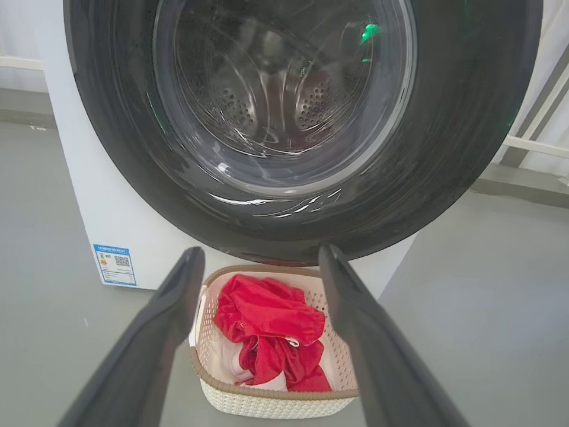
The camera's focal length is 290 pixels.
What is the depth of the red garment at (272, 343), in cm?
45.2
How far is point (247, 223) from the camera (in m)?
0.436
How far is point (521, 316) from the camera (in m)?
0.696
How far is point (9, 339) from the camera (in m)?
0.498
